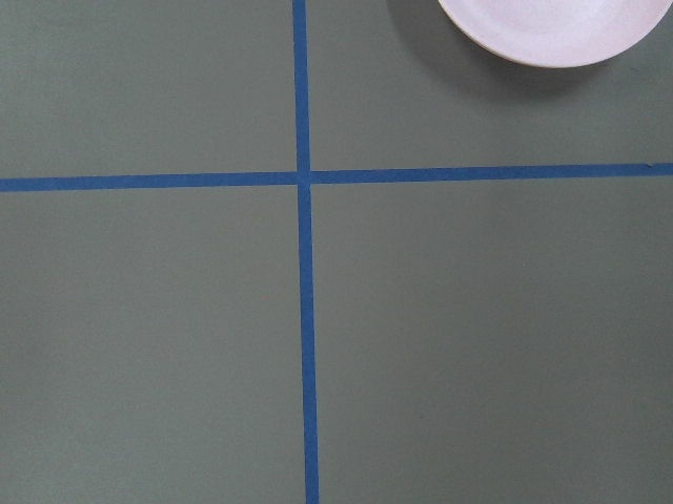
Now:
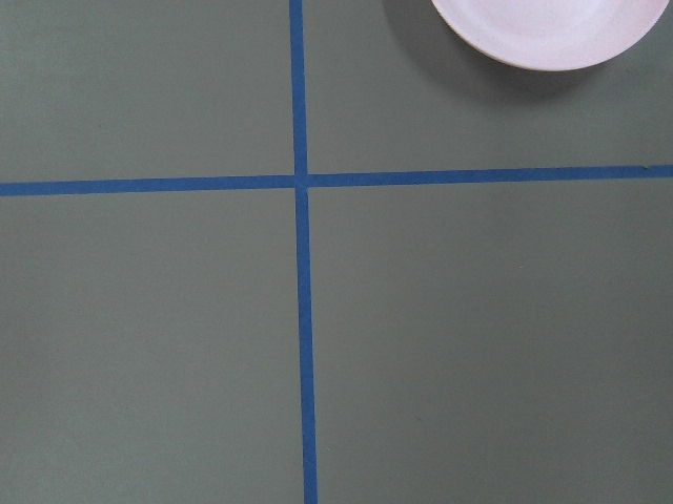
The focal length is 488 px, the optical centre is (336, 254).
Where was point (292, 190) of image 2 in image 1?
[295, 187]
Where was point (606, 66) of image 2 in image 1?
[609, 64]
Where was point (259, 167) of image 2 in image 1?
[261, 163]
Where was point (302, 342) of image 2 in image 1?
[304, 339]
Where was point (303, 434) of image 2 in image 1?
[305, 431]
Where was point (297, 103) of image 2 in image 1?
[299, 99]
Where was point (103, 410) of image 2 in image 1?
[104, 406]
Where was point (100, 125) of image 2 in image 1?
[102, 121]
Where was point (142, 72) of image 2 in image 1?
[144, 68]
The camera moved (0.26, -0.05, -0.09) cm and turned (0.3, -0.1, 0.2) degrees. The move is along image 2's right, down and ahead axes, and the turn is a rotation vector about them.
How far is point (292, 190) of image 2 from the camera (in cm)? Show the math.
Same point in image 1: (295, 187)
Lens distortion: small
With the camera's turn undone = (295, 187) rotated by (-0.3, 0.1, -0.2) degrees = (296, 190)
Parallax in x = 296 - 292 = 4 px, too small to triangulate
Depth by eye ≈ 37.7 cm
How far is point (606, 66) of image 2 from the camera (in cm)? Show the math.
Same point in image 1: (609, 64)
Lens distortion: small
With the camera's turn undone = (609, 64) rotated by (-0.3, 0.1, -0.2) degrees = (609, 66)
Parallax in x = 609 - 606 = 3 px, too small to triangulate
Depth by eye ≈ 38.3 cm
